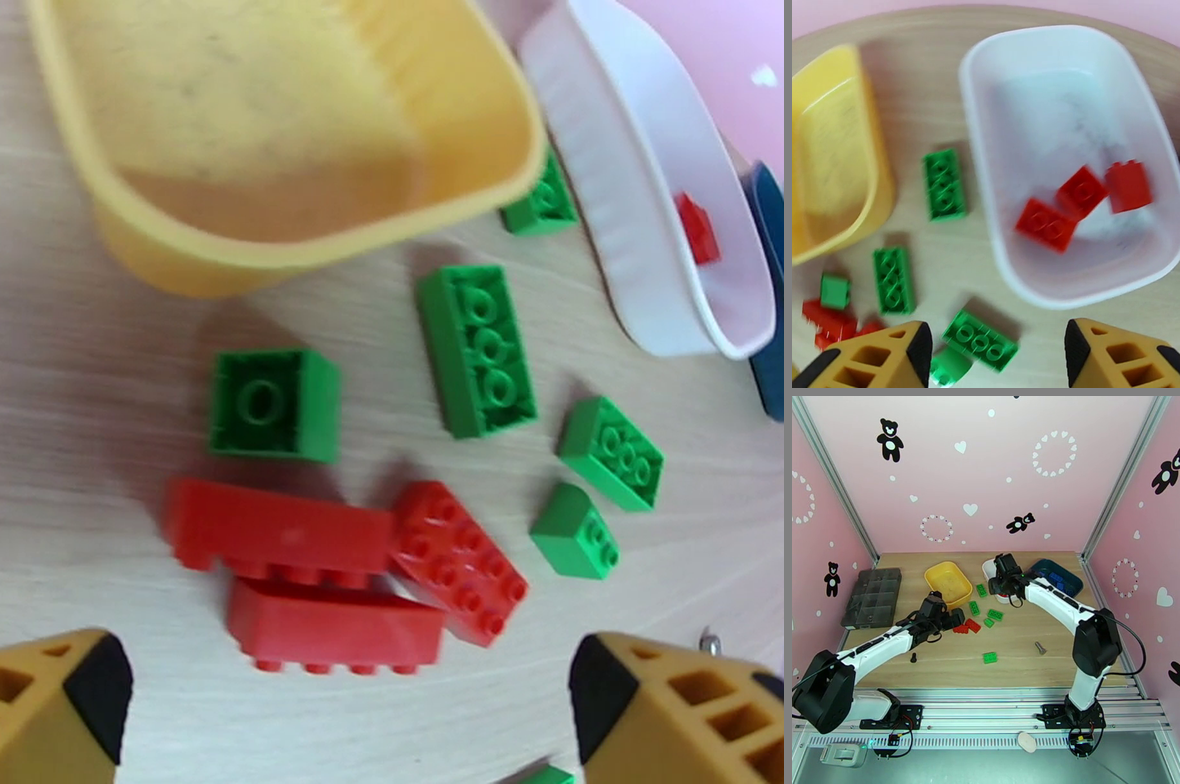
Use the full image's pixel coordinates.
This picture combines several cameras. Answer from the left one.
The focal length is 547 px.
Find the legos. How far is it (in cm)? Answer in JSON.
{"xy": [474, 346], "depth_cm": 19.7}
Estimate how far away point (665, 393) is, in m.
0.293
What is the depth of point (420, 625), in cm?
16.0
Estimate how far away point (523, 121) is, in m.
0.169
